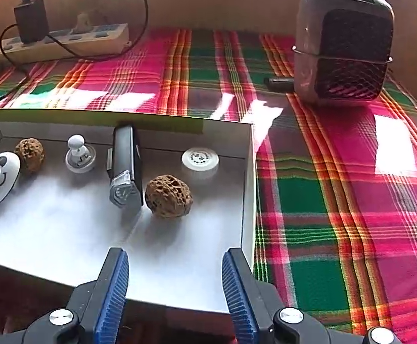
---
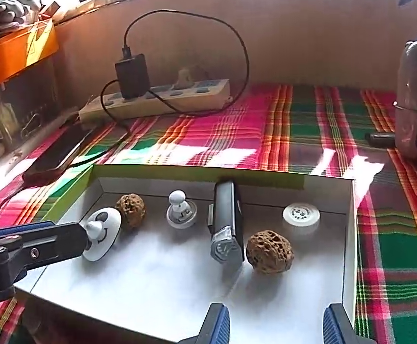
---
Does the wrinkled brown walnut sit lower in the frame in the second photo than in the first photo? yes
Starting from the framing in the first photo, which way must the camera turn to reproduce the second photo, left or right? left
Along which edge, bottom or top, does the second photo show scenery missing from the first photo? top
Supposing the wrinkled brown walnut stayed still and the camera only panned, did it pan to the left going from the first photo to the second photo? yes
